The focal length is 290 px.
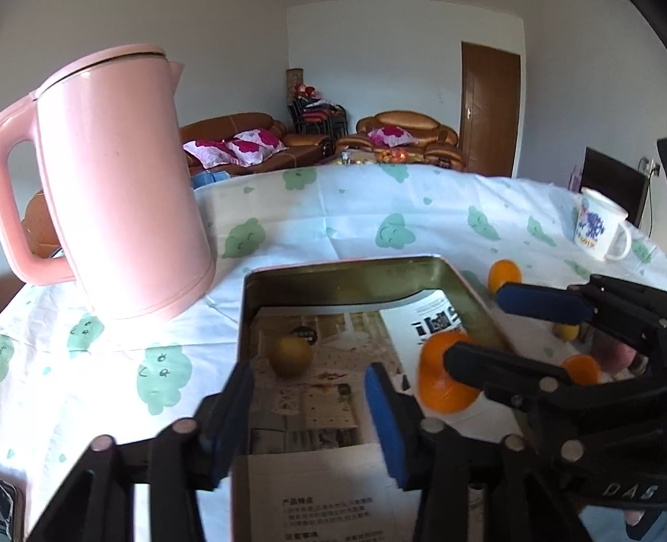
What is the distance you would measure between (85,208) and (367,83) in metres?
4.441

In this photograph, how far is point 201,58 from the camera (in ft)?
7.491

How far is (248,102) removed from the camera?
125.11 inches

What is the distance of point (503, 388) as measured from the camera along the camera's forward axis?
85mm

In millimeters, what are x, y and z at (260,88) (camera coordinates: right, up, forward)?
(-923, 2516, 3303)

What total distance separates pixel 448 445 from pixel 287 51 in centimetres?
511.0

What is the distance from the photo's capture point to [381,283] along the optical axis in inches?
8.70

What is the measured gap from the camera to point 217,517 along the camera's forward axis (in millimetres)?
96

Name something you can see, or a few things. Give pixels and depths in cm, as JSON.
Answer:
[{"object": "metal tin", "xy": [344, 269], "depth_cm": 20.9}, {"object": "kiwi", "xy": [290, 356], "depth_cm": 16.6}]

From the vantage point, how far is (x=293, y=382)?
169mm

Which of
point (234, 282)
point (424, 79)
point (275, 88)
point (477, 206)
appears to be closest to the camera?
point (234, 282)

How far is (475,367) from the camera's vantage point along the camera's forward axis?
10.0cm

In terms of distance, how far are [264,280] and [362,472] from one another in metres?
0.139

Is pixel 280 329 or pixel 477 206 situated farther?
pixel 477 206

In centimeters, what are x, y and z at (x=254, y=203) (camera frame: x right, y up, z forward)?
(-9.5, 8.3, 33.7)

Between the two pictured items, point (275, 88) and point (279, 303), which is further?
point (275, 88)

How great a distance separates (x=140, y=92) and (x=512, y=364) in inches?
10.35

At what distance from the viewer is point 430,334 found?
0.202 meters
